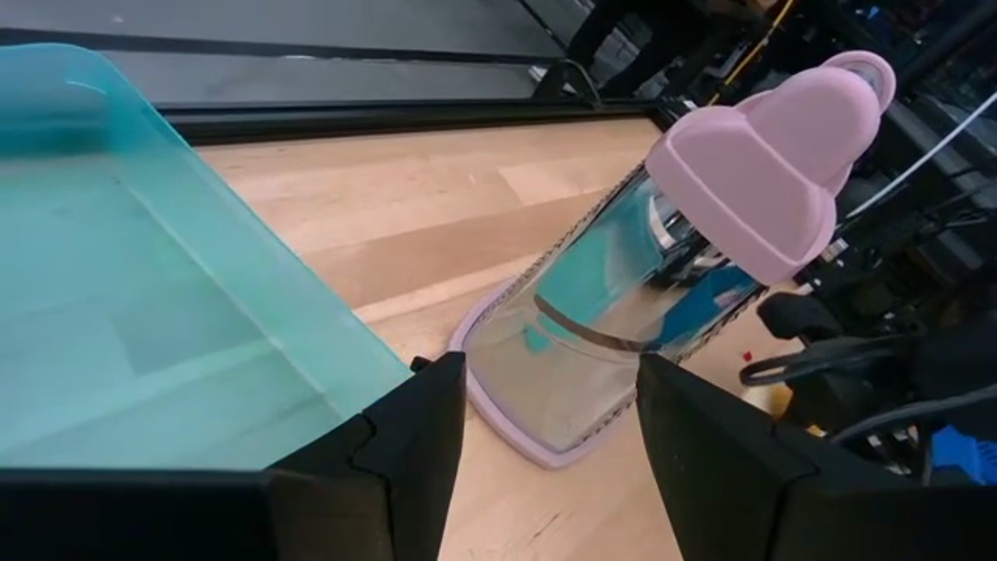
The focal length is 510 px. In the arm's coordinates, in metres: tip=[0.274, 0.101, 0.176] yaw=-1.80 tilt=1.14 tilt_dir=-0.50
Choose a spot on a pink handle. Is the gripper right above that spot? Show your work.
Pink handle: pixel (767, 156)
Going straight down, the gripper lands at: (328, 560)
Error right in the picture ≈ 0.079 m
Error up in the picture ≈ 0.097 m
Picture right, in the arm's axes = (cos(yaw), sin(yaw)) = (cos(-1.80), sin(-1.80)) = (-0.227, -0.974)
Picture up, in the arm's axes = (-sin(yaw), cos(yaw)) = (0.974, -0.227)
Move = error right × picture right + error up × picture up = 0.079 × (-0.227, -0.974) + 0.097 × (0.974, -0.227) = (0.077, -0.099) m
Goal = tip + move = (0.274, 0.101) + (0.077, -0.099) = (0.351, 0.002) m
Length of the move = √(0.077² + (-0.099)²) = 0.125 m
Lined up (within 0.02 m)? 0.125 ≥ 0.02, so no
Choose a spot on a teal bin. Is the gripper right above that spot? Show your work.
Teal bin: pixel (140, 312)
Going straight down, the gripper lands at: (328, 560)
Error right in the picture ≈ -0.119 m
Error up in the picture ≈ 0.101 m
Picture right, in the arm's axes = (cos(yaw), sin(yaw)) = (cos(-1.80), sin(-1.80)) = (-0.227, -0.974)
Picture up, in the arm's axes = (-sin(yaw), cos(yaw)) = (0.974, -0.227)
Move = error right × picture right + error up × picture up = -0.119 × (-0.227, -0.974) + 0.101 × (0.974, -0.227) = (0.125, 0.093) m
Goal = tip + move = (0.274, 0.101) + (0.125, 0.093) = (0.399, 0.194) m
Length of the move = √(0.125² + 0.093²) = 0.156 m
Lined up (within 0.02 m)? 0.156 ≥ 0.02, so no
